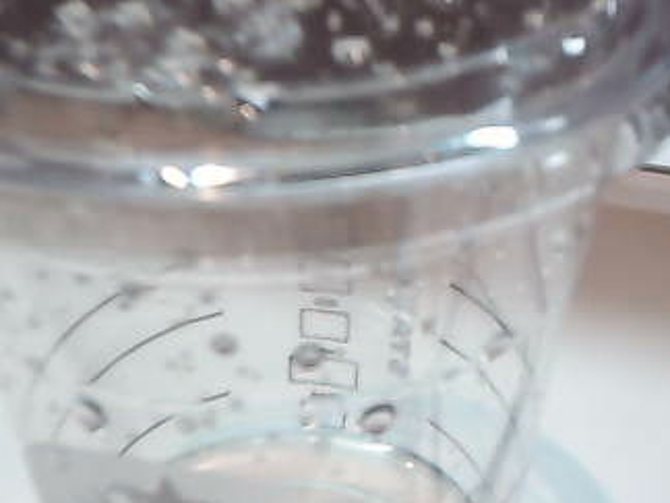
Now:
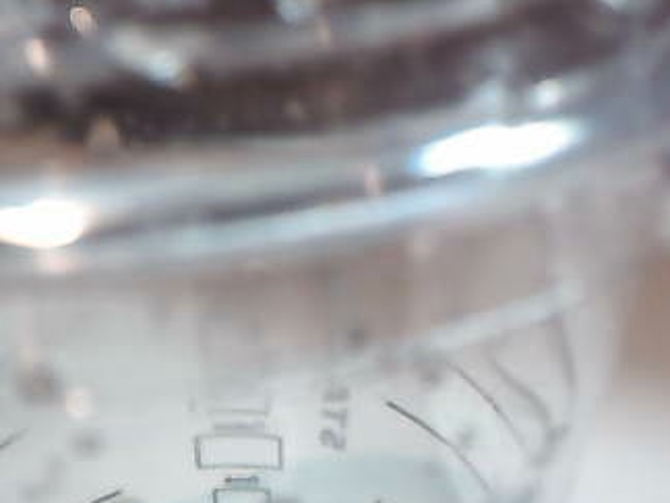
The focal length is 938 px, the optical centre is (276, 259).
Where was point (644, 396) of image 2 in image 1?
[620, 327]
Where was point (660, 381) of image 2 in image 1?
[634, 315]
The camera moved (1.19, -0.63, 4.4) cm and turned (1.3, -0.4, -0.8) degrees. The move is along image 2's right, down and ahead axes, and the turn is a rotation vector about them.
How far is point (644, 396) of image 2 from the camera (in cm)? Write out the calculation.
Match in image 1: (620, 327)
Lens distortion: small
Corrected for the turn = (620, 327) rotated by (-1.3, 0.4, 0.8) degrees = (627, 354)
Parallax in y = 354 - 396 = -42 px
Pixels from centre = 354 - 259 = 95 px
Depth = (focal length * move down - pixels from centre * move ahead) / parallax = (938 * (-0.63) - 95 * 4.4) / (-42) = (-590.94 - 418) / (-42) = -1008.94 / (-42) = 24.0 cm
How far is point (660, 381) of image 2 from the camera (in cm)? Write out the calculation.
Match in image 1: (634, 315)
Lens distortion: small
Corrected for the turn = (634, 315) rotated by (-1.3, 0.4, 0.8) degrees = (641, 342)
Parallax in y = 342 - 381 = -39 px
Pixels from centre = 342 - 259 = 83 px
Depth = (focal length * move down - pixels from centre * move ahead) / parallax = (938 * (-0.63) - 83 * 4.4) / (-39) = (-590.94 - 365.2) / (-39) = -956.14 / (-39) = 24.5 cm
